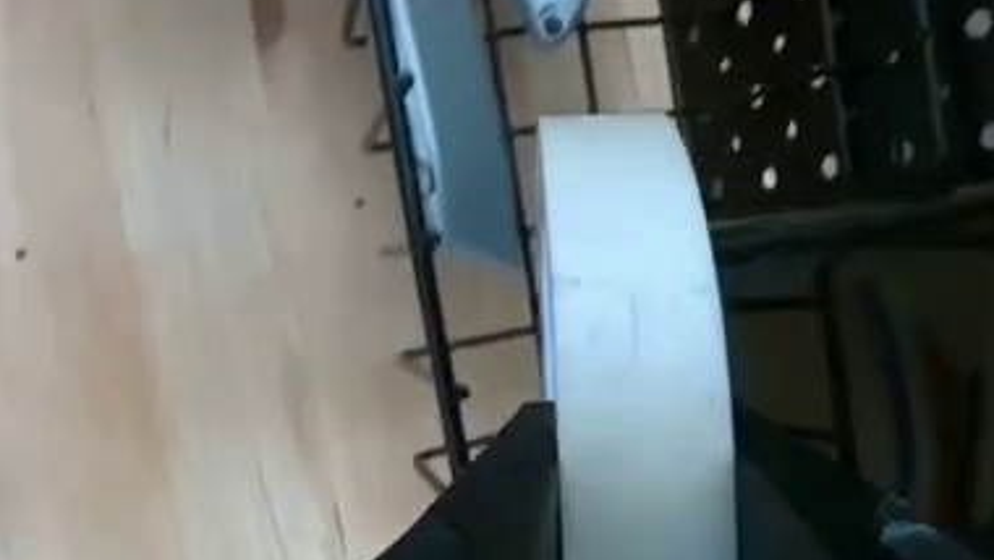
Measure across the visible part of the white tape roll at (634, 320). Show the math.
Real size ~ 1.8 cm
Edge pixels: (558, 439), (731, 430)
Size in pixels = sqrt((731 - 558)**2 + (439 - 430)**2) = 173 px
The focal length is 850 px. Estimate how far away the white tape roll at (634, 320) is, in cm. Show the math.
Depth = focal length * real size / size in pixels = 850 * 1.8 / 173 = 8.8 cm
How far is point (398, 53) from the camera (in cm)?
21.9
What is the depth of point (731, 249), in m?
0.153
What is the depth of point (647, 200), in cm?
10.6
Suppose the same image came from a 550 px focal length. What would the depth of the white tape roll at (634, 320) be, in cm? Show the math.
Depth = focal length * real size / size in pixels = 550 * 1.8 / 173 = 5.7 cm
